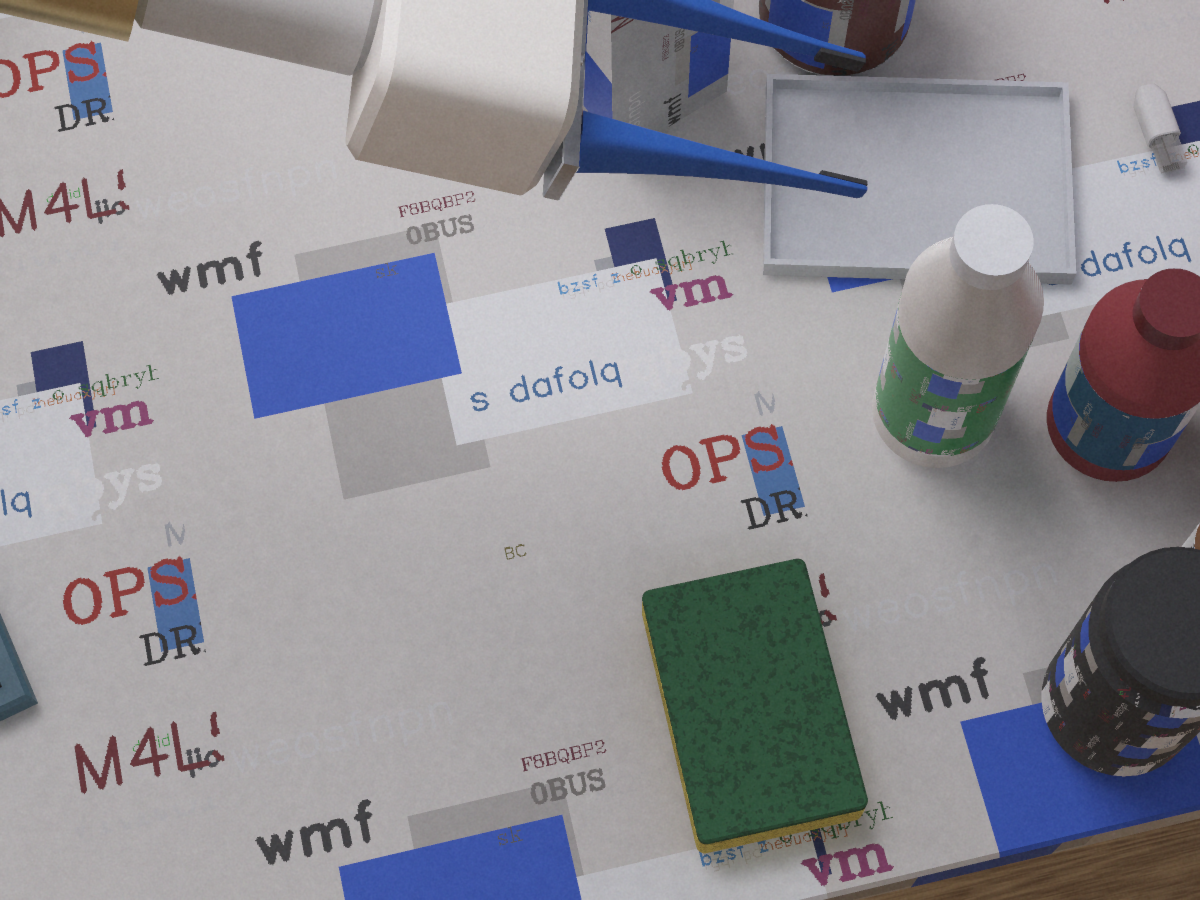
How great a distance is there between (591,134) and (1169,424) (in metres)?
0.34

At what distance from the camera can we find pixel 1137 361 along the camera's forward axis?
87.1 centimetres

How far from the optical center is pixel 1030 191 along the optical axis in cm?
101.2

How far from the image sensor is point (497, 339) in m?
0.99

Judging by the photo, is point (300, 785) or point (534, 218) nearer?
point (300, 785)

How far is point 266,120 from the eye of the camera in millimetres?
1035

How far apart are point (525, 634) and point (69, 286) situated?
274 millimetres

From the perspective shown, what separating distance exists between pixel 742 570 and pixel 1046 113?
281 millimetres

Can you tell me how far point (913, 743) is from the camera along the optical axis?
3.026 ft

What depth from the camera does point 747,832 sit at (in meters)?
0.88

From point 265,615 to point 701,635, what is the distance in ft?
0.63

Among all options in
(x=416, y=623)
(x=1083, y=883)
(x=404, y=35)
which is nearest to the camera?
(x=404, y=35)

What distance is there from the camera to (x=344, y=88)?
1.04 meters

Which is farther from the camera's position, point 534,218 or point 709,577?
point 534,218

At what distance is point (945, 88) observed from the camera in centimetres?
102.8

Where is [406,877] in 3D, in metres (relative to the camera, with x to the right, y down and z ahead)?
(-0.081, 0.180, 0.905)

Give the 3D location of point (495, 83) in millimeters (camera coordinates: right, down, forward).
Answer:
(-32, -113, 662)

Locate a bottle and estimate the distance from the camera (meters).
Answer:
[1130, 378], 0.876 meters
